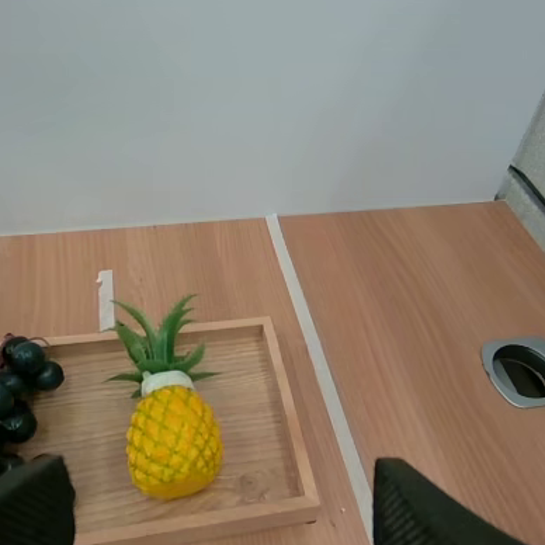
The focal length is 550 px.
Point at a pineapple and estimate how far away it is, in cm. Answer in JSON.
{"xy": [173, 450], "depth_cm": 31.4}
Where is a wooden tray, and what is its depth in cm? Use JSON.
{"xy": [263, 486], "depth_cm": 36.3}
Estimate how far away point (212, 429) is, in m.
0.338
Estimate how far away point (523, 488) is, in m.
0.386
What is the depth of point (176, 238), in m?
0.524
